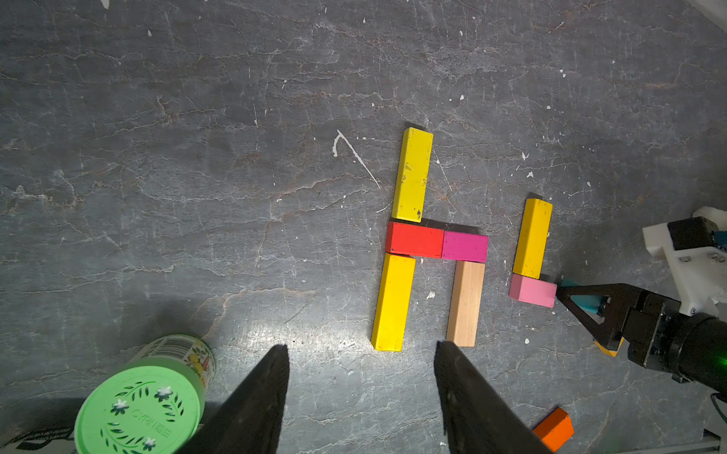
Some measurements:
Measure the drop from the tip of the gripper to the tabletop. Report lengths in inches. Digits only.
6.2
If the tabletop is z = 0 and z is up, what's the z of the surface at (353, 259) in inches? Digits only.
0.0
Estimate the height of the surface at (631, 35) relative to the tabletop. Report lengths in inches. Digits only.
0.0
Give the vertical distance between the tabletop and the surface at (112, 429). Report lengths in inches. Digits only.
1.9
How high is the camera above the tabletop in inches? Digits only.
9.8
